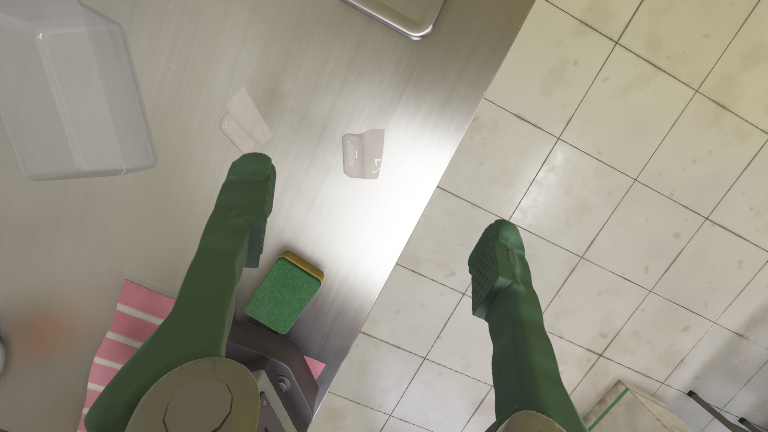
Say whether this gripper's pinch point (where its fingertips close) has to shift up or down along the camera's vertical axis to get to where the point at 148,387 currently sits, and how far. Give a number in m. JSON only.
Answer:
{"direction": "down", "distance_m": 0.029}

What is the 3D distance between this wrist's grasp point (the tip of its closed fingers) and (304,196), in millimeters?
274

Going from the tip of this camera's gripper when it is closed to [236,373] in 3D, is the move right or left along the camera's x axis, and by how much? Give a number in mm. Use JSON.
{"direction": "left", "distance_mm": 25}

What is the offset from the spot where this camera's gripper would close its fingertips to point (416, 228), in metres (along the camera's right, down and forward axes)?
(0.147, 0.056, 1.216)

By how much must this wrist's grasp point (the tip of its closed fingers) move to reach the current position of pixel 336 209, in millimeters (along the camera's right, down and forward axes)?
(-61, -8, 258)

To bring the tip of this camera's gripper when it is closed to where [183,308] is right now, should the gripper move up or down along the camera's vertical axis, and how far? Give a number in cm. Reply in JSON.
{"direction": "down", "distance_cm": 2.0}

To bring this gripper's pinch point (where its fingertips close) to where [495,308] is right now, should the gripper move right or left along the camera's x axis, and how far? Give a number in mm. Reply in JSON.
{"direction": "right", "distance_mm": 41}

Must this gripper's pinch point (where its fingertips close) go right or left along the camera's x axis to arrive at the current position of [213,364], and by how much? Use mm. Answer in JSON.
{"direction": "left", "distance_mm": 29}

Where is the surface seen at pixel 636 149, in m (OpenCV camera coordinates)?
(1.068, -0.281, 1.273)

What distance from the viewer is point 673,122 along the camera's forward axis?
4.090 ft

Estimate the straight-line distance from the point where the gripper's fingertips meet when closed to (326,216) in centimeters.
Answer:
27.0

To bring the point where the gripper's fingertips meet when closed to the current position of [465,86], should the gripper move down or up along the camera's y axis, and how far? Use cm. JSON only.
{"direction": "up", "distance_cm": 15.4}

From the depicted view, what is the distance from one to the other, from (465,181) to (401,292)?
0.594m

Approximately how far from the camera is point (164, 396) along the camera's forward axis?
0.157 ft

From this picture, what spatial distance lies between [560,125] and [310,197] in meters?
1.240

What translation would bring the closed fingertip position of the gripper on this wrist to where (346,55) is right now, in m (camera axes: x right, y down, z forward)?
(-0.042, -0.185, 0.212)

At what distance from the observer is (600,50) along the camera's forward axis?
1176mm

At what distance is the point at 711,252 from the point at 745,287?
0.920 feet

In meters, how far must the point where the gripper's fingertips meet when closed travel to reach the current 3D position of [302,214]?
0.280

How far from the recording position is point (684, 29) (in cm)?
116.0
